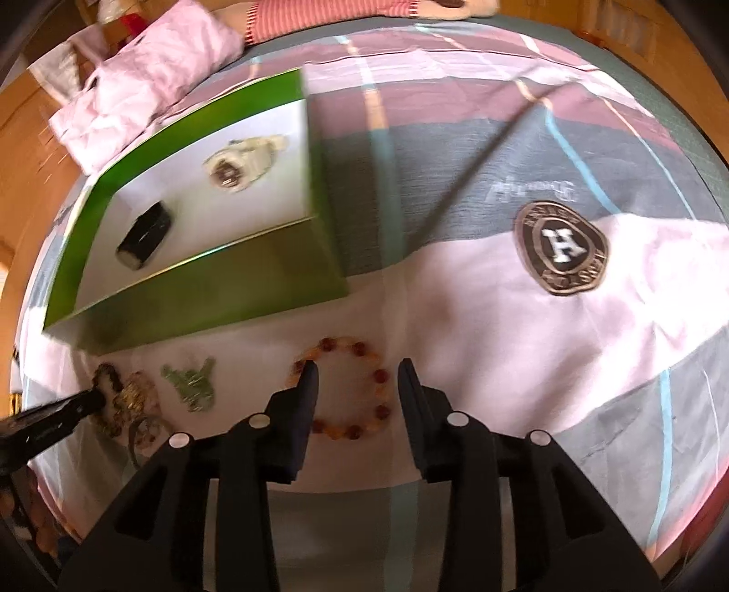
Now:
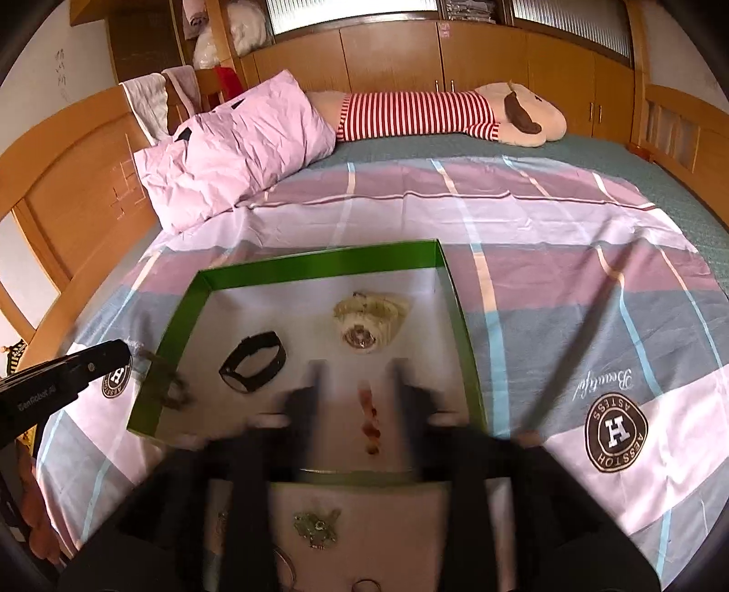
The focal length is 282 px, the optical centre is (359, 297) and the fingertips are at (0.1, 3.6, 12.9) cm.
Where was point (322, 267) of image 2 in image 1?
[199, 127]
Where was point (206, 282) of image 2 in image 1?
[106, 185]
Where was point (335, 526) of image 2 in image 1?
[210, 379]
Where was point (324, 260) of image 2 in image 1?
[199, 119]
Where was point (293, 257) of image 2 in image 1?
[171, 126]
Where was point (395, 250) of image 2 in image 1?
[258, 89]
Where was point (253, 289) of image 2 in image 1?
[147, 177]
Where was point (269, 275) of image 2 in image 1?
[155, 154]
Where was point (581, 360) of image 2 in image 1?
[494, 161]
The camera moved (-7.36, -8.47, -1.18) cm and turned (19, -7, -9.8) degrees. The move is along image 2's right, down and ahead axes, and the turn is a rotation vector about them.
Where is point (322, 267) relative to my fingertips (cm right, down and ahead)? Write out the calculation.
Match in image 1: (199, 127)
Lens distortion: too large to triangulate
Depth by eye ~ 29.2 cm
Right of the camera = (x - centre x) * depth / focal length = (322 - 359) * 29.2 / 282 = -3.8 cm
Down from the camera = (y - centre y) * depth / focal length = (267 - 297) * 29.2 / 282 = -3.1 cm
Offset = (right, down, depth) - fingertips = (-3.8, -3.1, 29.2) - (0.1, 3.6, 12.9) = (-3.9, -6.7, 16.3) cm
Between the fingers? no
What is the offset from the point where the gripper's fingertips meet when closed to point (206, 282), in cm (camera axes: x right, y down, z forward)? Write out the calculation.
Match in image 1: (106, 185)
Lens distortion: too large to triangulate
Depth by eye ~ 31.0 cm
Right of the camera ~ -19.0 cm
Down from the camera ~ -1.8 cm
Offset = (right, down, depth) - fingertips = (-19.0, -1.8, 31.0) - (0.1, 3.6, 12.9) = (-19.1, -5.4, 18.1) cm
Between the fingers? no
